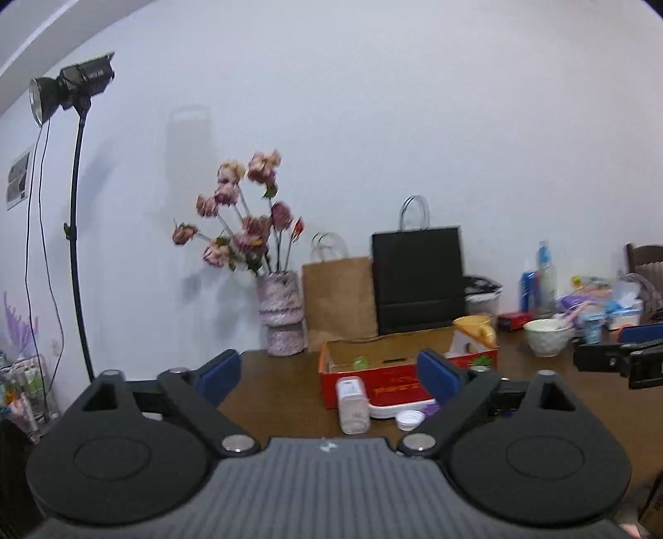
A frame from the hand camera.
Question: What depth would a depth sensor at the camera report for pixel (x=218, y=346)?
Answer: About 101.7 cm

Question: dist pixel (x=246, y=183) to pixel (x=218, y=346)?
Answer: About 57.0 cm

Question: Let me know the depth of pixel (x=538, y=118).
Answer: About 87.0 cm

Question: depth from camera for pixel (x=89, y=334)
Answer: About 107.5 cm

Question: Is pixel (x=389, y=32) nearer to the point the photo was taken from than pixel (x=254, y=429)? Yes or no?
Answer: No

